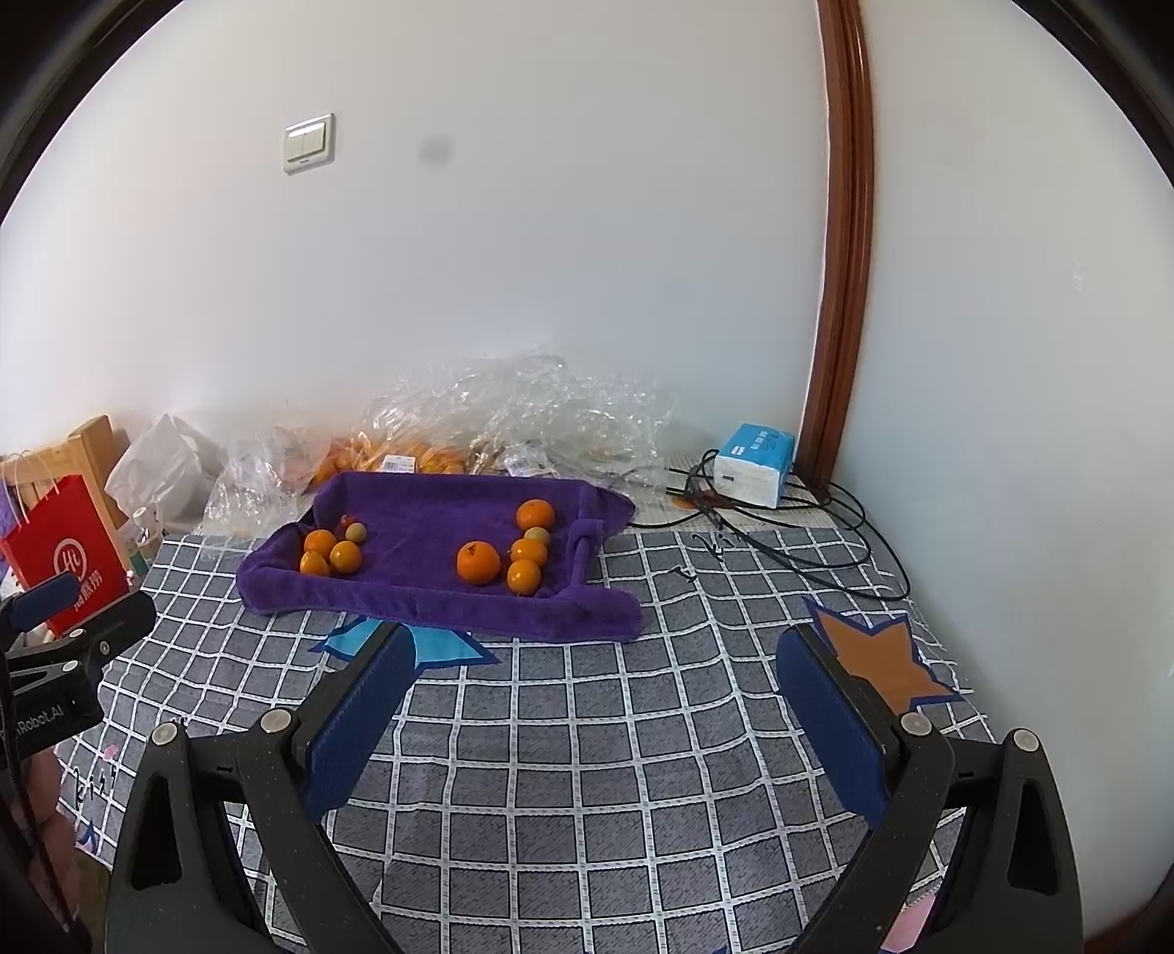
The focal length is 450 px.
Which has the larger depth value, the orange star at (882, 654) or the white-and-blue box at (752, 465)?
The white-and-blue box.
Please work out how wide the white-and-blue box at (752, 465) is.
~3.5 inches.
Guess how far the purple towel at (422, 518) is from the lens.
~19.9 inches.
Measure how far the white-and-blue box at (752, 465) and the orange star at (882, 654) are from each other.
~11.1 inches.
